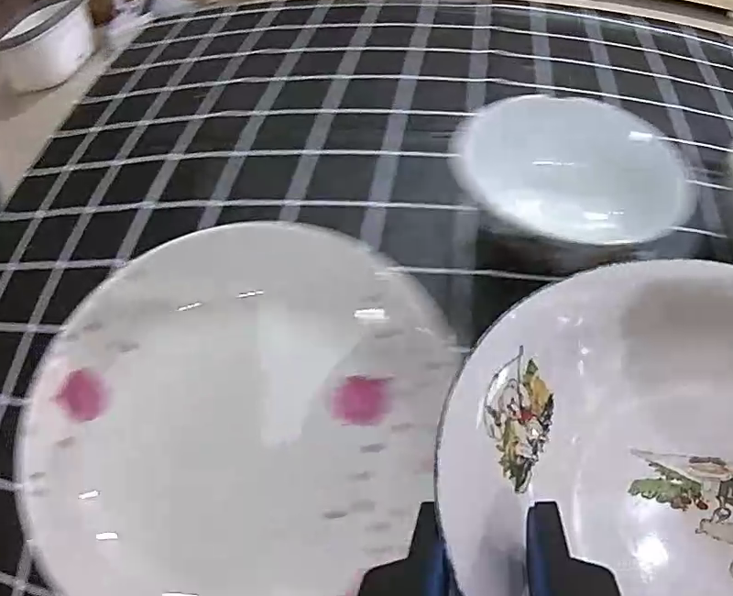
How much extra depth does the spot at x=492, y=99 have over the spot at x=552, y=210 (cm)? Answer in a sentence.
From the camera, the spot at x=492, y=99 is more distant than the spot at x=552, y=210 by 9.2 cm.

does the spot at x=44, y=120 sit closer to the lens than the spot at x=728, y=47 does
no

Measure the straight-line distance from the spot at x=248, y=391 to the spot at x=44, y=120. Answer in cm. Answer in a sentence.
The real-world distance between the spot at x=248, y=391 and the spot at x=44, y=120 is approximately 145.6 cm.

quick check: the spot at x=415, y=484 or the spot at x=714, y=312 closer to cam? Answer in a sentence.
Comparing how far the spot at x=415, y=484 and the spot at x=714, y=312 are from the camera, the nearer is the spot at x=714, y=312.

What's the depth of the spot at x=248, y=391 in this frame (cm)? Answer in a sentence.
As far as I can tell, the spot at x=248, y=391 is 22.9 cm from the camera.

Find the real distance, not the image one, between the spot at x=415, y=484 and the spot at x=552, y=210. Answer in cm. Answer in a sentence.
The actual distance between the spot at x=415, y=484 and the spot at x=552, y=210 is close to 16.4 cm.

